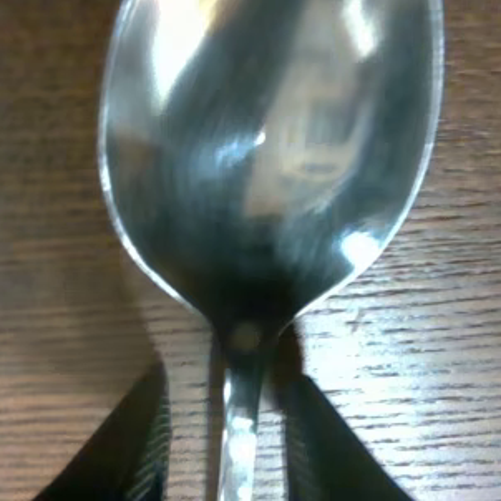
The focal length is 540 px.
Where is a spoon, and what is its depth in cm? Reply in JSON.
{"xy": [271, 93], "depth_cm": 7.3}
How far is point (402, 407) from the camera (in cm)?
10.0
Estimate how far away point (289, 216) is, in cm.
8.1
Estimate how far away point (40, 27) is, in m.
0.070
